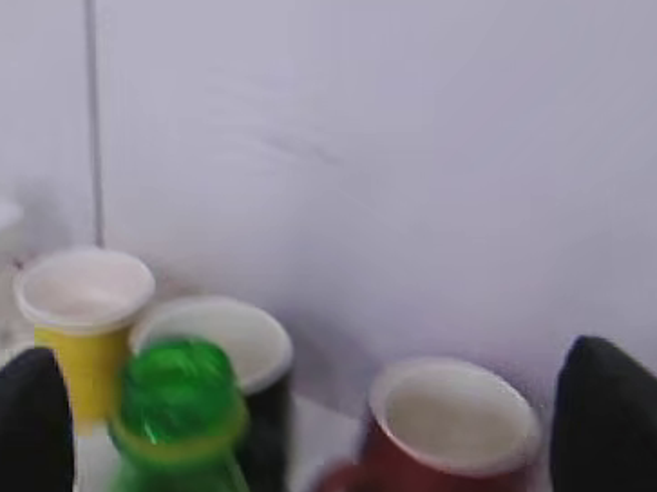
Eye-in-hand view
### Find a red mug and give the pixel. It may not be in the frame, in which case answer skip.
x=442, y=469

